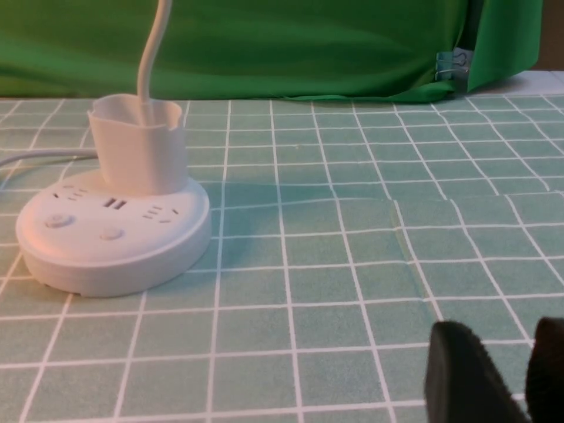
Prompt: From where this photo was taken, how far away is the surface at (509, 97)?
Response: 637 mm

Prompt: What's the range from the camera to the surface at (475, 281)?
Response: 368 mm

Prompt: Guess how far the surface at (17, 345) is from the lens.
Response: 323 mm

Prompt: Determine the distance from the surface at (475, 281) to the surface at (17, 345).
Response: 297 mm

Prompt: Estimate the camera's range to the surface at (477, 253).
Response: 393 mm

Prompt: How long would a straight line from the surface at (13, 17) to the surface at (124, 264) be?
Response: 376 mm

